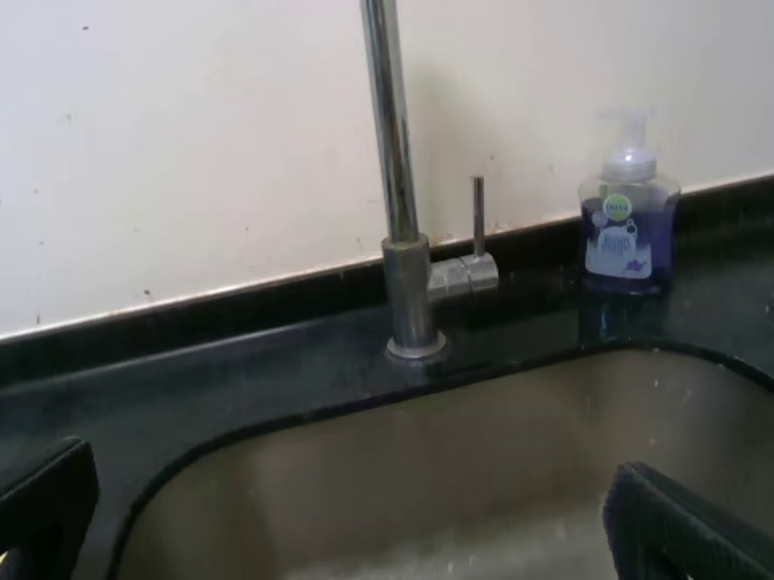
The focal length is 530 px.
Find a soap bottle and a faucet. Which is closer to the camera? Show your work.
Soap bottle: at (628, 195), depth ~ 48.4 cm
Faucet: at (423, 282), depth ~ 42.3 cm
Comparison: 42.3 < 48.4
Closer: faucet
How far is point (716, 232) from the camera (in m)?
0.583
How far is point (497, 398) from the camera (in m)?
0.421
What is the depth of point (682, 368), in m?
0.412
